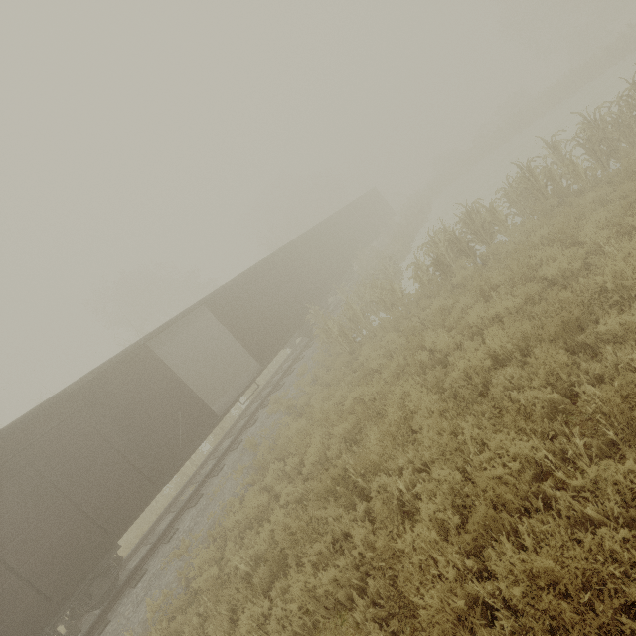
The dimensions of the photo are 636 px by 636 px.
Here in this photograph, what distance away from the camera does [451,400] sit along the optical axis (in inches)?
211

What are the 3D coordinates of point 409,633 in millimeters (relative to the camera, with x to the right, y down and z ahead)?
(993, 3409, 3436)

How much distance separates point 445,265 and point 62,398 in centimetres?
1161

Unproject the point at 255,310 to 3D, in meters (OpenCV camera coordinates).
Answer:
(-2.73, -0.33, 13.96)

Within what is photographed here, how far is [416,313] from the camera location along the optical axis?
10391 millimetres

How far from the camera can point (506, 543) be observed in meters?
2.91

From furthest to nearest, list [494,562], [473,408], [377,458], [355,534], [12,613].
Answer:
[12,613] > [377,458] > [473,408] > [355,534] > [494,562]

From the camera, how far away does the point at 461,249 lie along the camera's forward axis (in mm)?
10648

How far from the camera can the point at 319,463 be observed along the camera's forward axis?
23.3 ft

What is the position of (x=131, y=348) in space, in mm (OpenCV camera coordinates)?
(-5663, 921, 9664)

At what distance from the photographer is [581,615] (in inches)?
89.5

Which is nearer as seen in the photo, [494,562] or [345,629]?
[494,562]

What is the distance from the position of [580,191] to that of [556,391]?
25.6 ft

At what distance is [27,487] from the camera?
7.01 metres

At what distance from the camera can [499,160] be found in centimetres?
2731

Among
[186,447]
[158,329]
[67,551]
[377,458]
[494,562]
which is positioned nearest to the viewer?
[494,562]

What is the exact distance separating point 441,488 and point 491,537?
28.8 inches

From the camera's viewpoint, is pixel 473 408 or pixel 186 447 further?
pixel 186 447

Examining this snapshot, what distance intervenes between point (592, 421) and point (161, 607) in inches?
338

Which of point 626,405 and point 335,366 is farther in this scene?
point 335,366

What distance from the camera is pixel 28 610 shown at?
624cm

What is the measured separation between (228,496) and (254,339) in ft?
19.7
